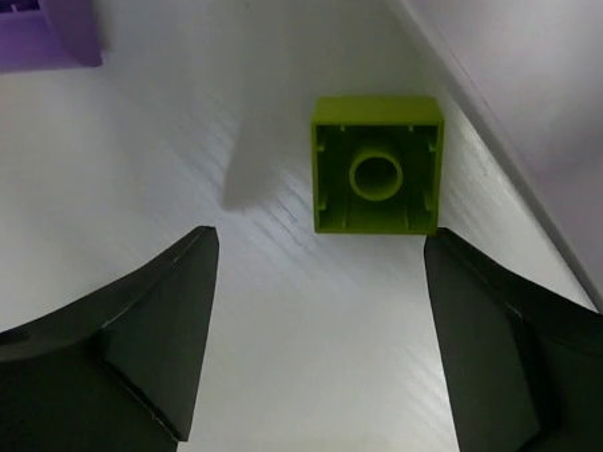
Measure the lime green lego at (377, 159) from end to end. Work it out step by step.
True size ≈ 3.5 cm
Endpoints: (377, 96), (377, 233)
Size in pixels = 233 − 96 = 137 px
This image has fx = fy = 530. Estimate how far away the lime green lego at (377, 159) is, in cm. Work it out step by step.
Depth = focal length × true size ÷ size in pixels = 530 × 3.5 ÷ 137 = 13.5 cm
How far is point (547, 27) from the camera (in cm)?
13.2
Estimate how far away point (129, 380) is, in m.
0.081
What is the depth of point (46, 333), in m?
0.075
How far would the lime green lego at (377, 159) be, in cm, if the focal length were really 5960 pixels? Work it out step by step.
Depth = focal length × true size ÷ size in pixels = 5960 × 3.5 ÷ 137 = 152.3 cm
